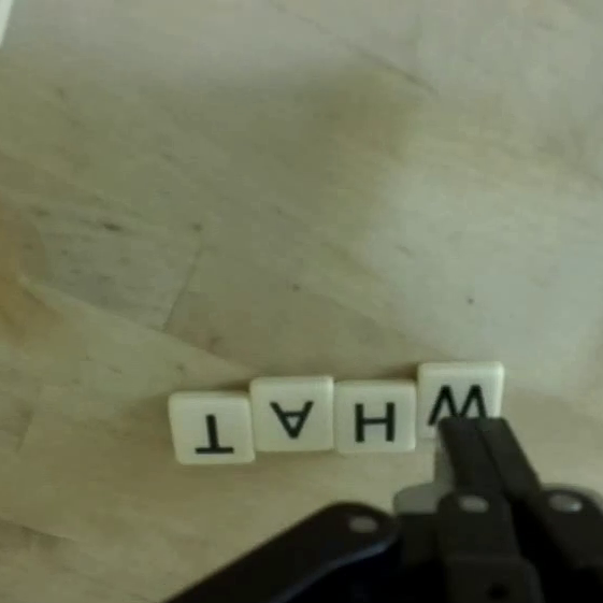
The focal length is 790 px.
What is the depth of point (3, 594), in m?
0.218
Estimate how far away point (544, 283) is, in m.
0.165
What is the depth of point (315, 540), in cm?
11.5
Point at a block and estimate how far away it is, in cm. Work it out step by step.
Pixel: (207, 415)
Edge pixels: (171, 429), (251, 426)
Span in pixels = √((251 − 171)² + (429 − 426)²) = 80 px
True span ≈ 1.8 cm
Depth = focal length × true span / span in pixels = 790 × 1.8 / 80 = 17.8 cm
